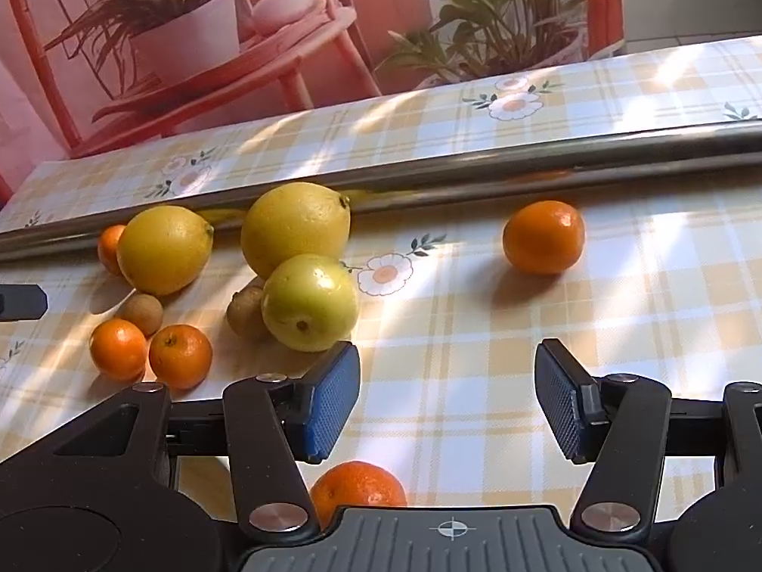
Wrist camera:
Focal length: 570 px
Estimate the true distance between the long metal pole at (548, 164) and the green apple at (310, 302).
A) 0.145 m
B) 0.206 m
A) 0.145 m
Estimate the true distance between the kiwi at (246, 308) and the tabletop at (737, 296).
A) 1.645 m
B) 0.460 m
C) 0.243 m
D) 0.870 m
C) 0.243 m
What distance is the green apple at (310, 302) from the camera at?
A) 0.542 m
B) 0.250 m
B) 0.250 m
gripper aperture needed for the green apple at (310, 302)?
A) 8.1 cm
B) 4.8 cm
B) 4.8 cm
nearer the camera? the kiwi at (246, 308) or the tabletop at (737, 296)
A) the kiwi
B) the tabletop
B) the tabletop
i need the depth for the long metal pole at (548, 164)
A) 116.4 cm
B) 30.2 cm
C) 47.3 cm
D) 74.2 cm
B) 30.2 cm
